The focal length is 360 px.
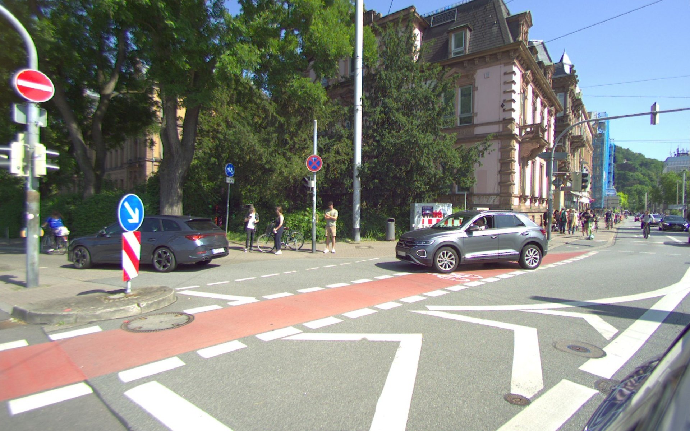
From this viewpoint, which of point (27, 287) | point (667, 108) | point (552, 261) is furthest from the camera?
point (667, 108)

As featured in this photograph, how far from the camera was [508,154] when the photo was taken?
1960 centimetres

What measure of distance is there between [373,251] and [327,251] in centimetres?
176

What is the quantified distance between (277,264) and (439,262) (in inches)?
191

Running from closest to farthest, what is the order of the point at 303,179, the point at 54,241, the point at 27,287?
the point at 27,287 < the point at 303,179 < the point at 54,241

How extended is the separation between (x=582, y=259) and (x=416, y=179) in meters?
6.78

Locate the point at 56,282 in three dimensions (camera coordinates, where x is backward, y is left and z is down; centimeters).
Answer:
(-793, 632, 152)

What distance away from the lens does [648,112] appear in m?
15.8

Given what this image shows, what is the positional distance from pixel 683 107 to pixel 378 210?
13.6 metres

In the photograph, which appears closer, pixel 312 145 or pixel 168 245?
pixel 168 245

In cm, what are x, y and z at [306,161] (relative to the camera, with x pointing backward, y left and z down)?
(-1275, 120, -171)

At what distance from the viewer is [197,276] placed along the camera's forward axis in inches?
341

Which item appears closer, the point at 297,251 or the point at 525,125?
the point at 297,251

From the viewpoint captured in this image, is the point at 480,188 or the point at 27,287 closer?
the point at 27,287

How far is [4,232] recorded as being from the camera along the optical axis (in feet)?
75.1

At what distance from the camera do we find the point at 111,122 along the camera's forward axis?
76.7ft

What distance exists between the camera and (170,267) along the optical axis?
899 cm

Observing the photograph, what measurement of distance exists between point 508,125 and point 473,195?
4120 mm

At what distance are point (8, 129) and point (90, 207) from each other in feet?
17.8

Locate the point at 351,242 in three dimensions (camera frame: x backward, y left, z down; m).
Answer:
(-15.79, -0.50, 1.34)

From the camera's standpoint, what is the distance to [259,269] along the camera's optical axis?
31.9 feet

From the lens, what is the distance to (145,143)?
26128mm

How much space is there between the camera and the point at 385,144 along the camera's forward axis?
15.3m
